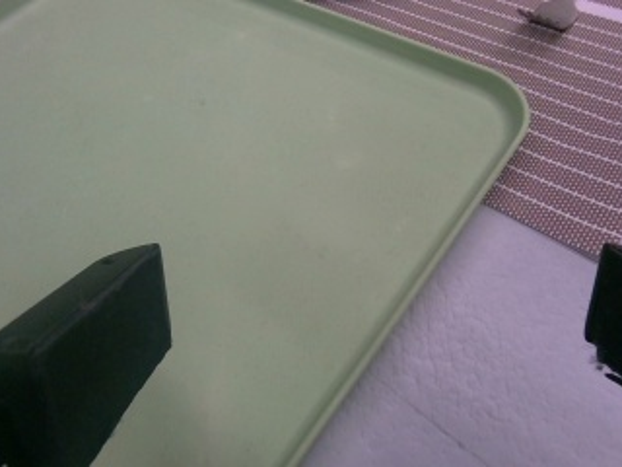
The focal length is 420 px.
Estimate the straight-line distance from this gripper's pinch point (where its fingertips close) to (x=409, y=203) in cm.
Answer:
9.0

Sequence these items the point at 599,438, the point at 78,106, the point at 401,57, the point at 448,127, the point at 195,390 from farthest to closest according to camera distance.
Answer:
the point at 78,106, the point at 401,57, the point at 448,127, the point at 195,390, the point at 599,438

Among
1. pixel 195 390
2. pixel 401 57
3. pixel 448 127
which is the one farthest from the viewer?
pixel 401 57

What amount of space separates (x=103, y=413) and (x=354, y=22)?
0.244 meters

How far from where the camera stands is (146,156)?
0.240m

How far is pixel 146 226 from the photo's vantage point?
0.216 meters

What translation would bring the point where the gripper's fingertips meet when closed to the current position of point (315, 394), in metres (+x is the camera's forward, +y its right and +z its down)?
(0.050, -0.014, 0.055)

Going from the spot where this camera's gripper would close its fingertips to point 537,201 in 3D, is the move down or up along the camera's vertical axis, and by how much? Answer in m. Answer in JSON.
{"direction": "up", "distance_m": 0.021}

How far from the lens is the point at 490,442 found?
145 mm

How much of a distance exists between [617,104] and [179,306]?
236 mm

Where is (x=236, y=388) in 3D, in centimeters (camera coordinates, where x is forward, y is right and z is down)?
(16.9, -2.9, 6.1)

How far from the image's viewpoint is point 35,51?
1.015ft

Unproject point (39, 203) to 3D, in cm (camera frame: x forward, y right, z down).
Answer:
(23.7, -14.6, -1.6)

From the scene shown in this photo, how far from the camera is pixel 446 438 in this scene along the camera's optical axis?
0.148 meters

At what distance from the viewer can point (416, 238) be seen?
18.5 cm

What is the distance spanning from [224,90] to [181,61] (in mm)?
45

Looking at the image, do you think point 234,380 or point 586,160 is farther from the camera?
point 586,160

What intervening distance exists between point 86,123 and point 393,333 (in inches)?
8.67

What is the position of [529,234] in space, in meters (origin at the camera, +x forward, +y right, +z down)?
(0.178, 0.096, 0.000)

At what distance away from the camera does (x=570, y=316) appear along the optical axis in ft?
0.524

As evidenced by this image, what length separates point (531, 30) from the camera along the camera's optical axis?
239 mm

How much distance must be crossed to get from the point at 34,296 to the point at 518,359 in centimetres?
21.7

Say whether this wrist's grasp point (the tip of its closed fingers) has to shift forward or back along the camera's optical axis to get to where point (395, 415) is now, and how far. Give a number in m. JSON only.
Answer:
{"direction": "forward", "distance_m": 0.043}

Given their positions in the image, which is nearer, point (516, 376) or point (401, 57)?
point (516, 376)

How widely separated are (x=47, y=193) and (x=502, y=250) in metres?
0.236

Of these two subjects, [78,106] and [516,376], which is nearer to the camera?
[516,376]

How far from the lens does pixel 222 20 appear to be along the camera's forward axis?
0.950 feet
